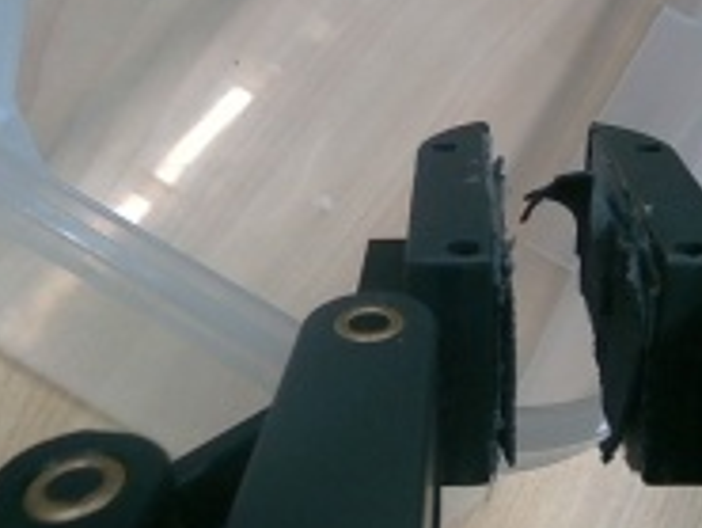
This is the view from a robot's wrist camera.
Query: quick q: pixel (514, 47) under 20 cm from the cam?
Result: No
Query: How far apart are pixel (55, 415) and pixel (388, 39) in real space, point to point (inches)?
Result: 5.6 in
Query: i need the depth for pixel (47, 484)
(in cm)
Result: 6.5 cm
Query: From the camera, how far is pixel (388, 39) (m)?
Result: 0.255 m
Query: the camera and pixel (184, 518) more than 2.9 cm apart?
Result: Yes
